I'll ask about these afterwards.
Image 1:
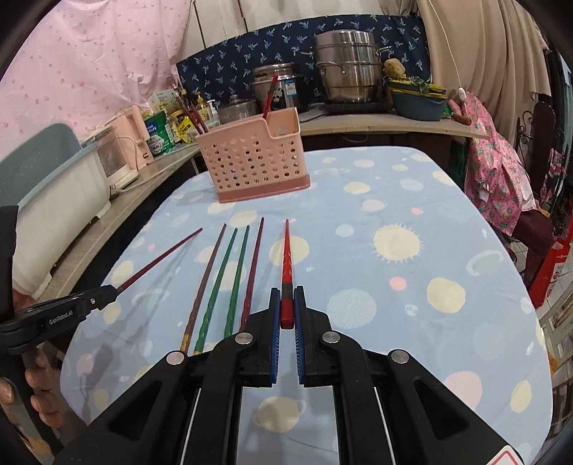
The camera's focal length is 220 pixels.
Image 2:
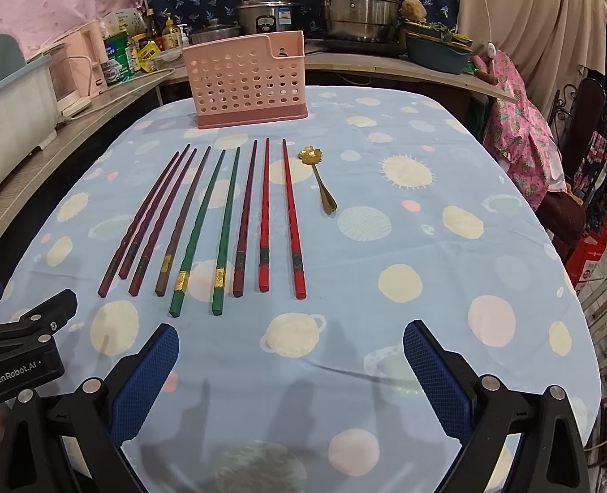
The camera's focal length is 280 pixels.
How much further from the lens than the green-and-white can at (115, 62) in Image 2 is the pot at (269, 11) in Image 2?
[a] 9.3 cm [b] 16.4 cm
[a]
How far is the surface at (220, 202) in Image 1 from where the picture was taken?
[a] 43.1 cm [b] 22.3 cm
[a]
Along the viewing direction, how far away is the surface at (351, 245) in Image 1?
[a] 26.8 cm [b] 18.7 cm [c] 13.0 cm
[a]
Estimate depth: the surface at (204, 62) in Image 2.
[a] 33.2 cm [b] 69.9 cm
[a]
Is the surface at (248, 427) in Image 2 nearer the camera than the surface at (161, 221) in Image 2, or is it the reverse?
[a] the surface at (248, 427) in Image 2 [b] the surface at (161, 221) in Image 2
[a]
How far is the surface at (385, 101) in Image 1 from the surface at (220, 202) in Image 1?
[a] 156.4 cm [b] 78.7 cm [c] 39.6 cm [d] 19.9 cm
[b]
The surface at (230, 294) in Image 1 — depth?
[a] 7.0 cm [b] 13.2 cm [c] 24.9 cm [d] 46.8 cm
[c]
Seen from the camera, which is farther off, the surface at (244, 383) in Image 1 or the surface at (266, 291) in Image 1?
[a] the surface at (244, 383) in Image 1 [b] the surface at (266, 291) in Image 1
[b]
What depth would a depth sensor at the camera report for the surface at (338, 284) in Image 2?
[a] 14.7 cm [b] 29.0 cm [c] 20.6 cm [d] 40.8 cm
[c]
